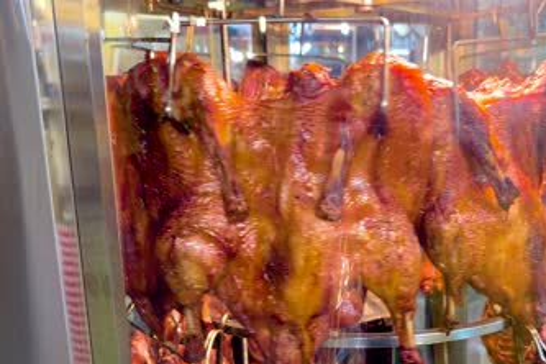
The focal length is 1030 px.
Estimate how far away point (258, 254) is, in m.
1.19
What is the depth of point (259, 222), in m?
1.19
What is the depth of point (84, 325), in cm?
98.5
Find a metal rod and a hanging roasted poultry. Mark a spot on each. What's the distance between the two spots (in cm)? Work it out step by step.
Metal rod: pixel (309, 22), depth ≈ 111.6 cm
Hanging roasted poultry: pixel (189, 182), depth ≈ 118.3 cm
Offset in the image plane ≈ 22.4 cm
Depth offset = 118.3 − 111.6 = 6.7 cm
Total distance = √(offset in the image plane² + depth offset²) = √(22.4² + 6.7²) = 23.4 cm
